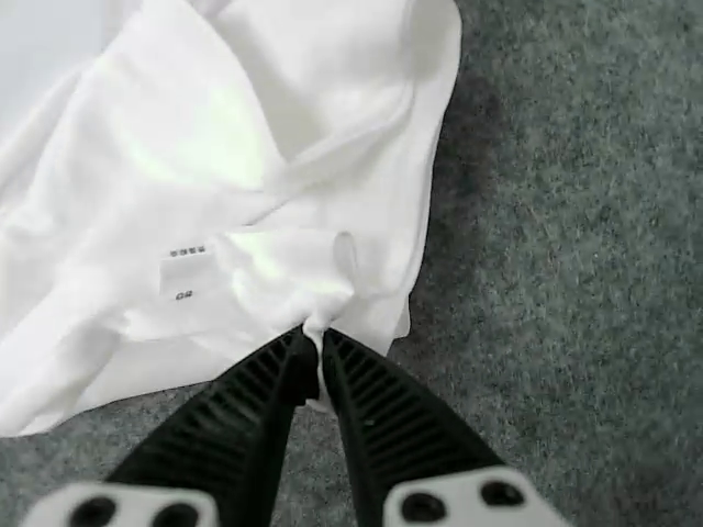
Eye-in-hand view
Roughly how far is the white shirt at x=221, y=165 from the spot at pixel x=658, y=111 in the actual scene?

approx 16.0 cm

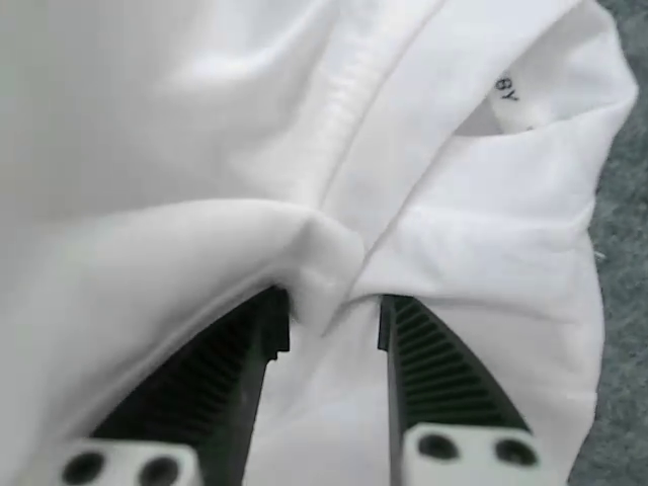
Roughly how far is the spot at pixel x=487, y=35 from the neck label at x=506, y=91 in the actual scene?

approx 1.7 cm

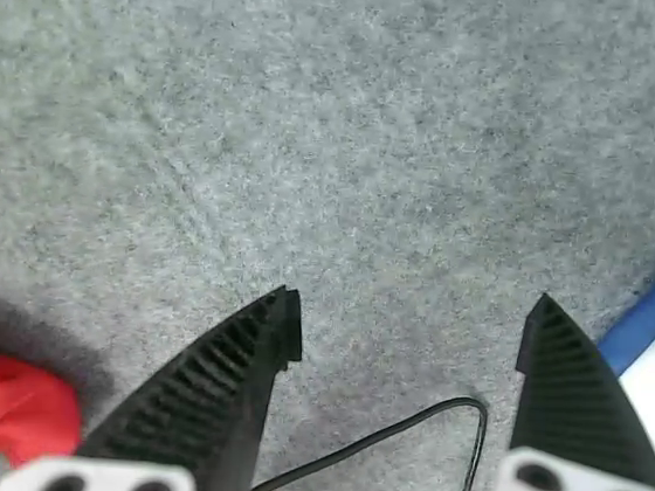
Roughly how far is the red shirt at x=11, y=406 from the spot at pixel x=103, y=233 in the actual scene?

approx 8.1 cm

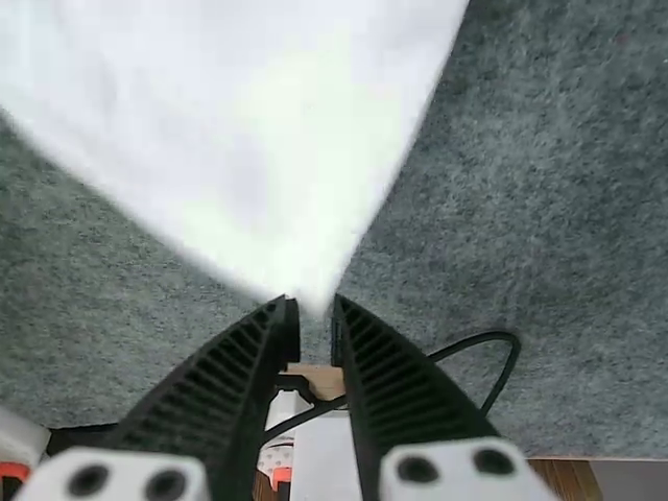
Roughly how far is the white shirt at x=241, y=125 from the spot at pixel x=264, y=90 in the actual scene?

approx 1.6 cm

